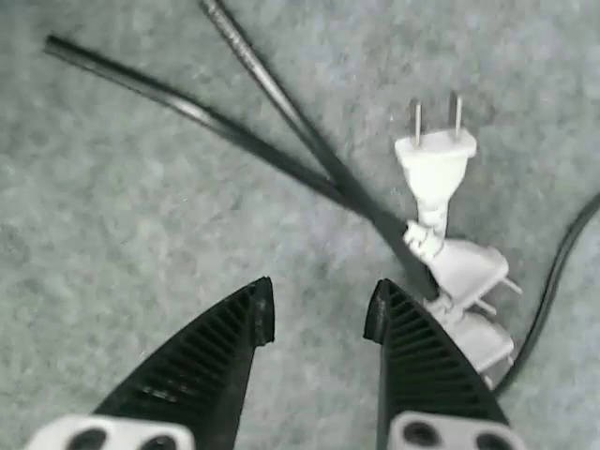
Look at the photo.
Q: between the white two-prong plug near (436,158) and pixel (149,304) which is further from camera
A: Pixel (149,304)
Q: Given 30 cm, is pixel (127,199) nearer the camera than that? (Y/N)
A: Y
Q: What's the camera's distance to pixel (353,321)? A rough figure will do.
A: 0.17 m
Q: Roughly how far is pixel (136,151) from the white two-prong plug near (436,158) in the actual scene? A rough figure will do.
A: 0.10 m
